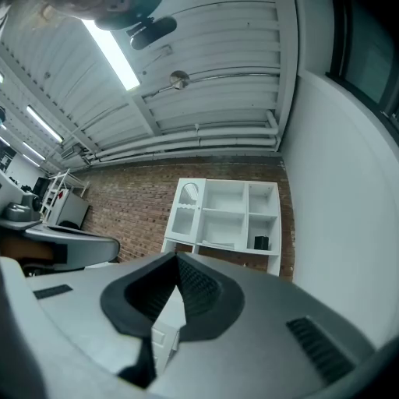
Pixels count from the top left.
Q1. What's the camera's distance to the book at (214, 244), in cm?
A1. 93.9 cm

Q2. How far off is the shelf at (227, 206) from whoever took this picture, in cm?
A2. 132.0 cm

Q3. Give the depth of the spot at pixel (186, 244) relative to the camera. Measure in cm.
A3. 127.1 cm

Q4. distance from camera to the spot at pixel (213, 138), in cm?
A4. 148.8 cm

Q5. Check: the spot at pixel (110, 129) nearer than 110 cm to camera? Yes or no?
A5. no

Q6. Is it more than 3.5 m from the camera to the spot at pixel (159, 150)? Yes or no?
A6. no

